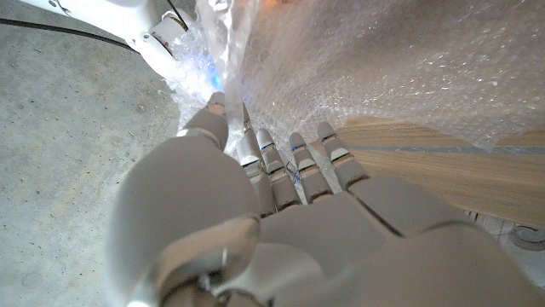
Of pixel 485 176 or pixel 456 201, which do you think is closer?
pixel 485 176

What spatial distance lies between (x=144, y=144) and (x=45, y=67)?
1.045 feet

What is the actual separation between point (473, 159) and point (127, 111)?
878mm

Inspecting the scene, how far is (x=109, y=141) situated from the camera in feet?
2.02

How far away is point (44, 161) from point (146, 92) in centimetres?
34.8

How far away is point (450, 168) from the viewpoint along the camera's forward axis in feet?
1.24

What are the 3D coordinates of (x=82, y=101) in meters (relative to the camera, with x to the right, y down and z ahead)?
(-0.577, -0.161, 0.588)

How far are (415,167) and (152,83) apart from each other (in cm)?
80.7

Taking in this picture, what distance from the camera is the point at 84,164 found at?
0.60 metres

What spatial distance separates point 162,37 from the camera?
11.40 inches

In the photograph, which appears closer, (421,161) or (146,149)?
(421,161)

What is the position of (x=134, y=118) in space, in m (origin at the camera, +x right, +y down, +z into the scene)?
(-0.447, -0.121, 0.631)

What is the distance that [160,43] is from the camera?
0.944 ft

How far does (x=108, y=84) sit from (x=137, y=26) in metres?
0.45

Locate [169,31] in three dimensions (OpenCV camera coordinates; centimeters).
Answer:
(-15.4, -18.1, 29.3)

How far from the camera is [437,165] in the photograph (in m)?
0.40

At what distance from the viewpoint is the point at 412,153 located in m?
0.41

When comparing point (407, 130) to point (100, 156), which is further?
point (100, 156)

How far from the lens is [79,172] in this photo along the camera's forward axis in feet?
1.97

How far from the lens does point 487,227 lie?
452 mm

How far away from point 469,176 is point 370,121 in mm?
204
